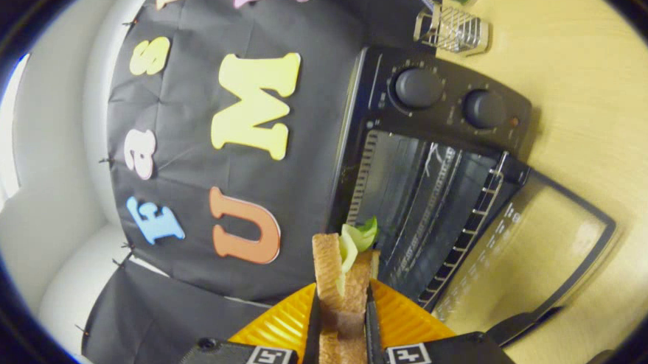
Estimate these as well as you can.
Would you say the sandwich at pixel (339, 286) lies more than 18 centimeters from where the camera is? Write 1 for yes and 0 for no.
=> 0
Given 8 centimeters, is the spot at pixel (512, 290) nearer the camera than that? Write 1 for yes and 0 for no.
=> 0
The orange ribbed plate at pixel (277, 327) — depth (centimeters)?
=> The orange ribbed plate at pixel (277, 327) is at a depth of 8.5 centimeters.
